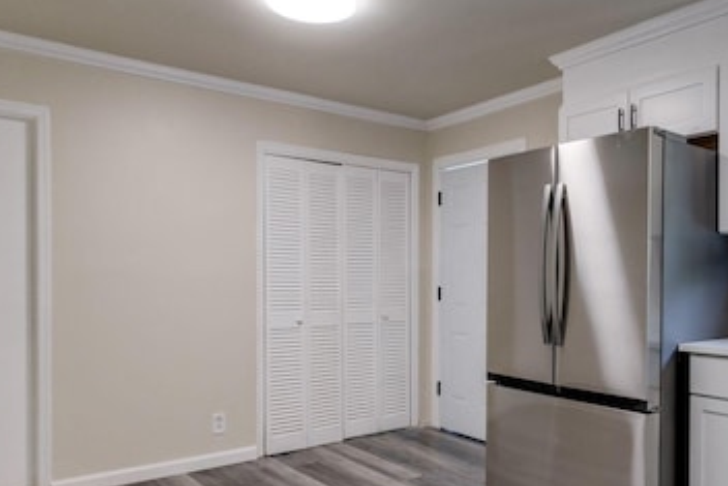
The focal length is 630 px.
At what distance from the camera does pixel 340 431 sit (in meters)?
4.52

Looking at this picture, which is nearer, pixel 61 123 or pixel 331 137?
pixel 61 123

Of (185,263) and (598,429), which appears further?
(185,263)

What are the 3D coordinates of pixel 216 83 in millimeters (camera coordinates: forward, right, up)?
(4138, -887, 969)

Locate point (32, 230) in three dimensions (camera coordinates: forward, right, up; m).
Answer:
(3.60, -1.73, 0.05)

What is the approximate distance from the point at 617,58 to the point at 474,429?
270 cm

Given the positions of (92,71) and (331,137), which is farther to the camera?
(331,137)

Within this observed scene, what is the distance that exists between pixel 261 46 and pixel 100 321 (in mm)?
1755

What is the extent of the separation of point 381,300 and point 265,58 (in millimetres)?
1921

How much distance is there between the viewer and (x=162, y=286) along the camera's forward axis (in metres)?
3.89

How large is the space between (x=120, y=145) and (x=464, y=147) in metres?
2.29

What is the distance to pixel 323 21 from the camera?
2.97 meters

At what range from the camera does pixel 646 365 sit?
2396 mm

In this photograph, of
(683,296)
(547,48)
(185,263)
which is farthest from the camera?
(185,263)

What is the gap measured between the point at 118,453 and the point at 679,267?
315cm

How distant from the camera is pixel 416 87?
416cm

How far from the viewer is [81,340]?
3.65 meters

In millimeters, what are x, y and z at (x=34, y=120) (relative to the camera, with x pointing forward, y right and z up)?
(3646, -1718, 629)

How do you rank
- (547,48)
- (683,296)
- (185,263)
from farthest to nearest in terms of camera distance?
(185,263), (547,48), (683,296)

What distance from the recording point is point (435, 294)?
193 inches

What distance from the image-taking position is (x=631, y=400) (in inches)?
96.0

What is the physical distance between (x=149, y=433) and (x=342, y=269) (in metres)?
1.64

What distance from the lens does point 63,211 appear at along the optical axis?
365 centimetres
